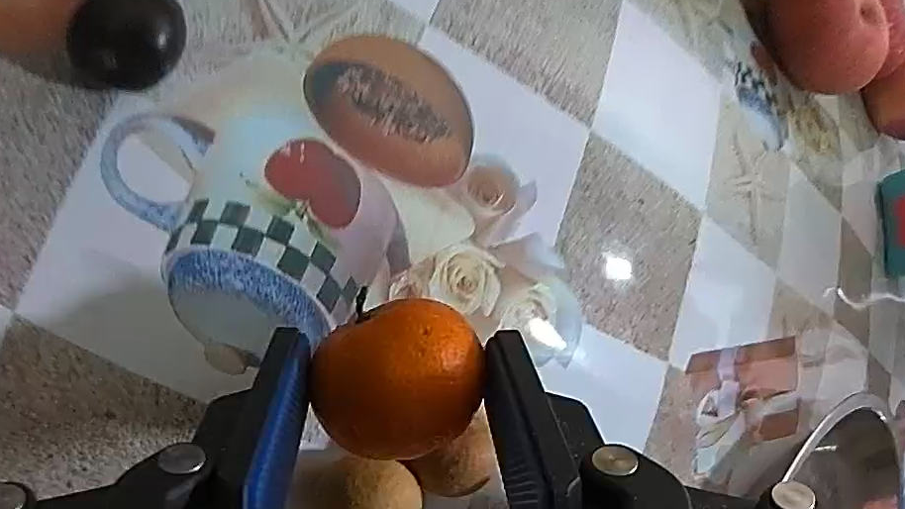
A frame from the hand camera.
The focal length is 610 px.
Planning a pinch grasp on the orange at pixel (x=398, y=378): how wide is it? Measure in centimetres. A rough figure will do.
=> Approximately 3 cm.
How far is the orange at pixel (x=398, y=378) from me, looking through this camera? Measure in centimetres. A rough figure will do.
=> Approximately 10 cm.
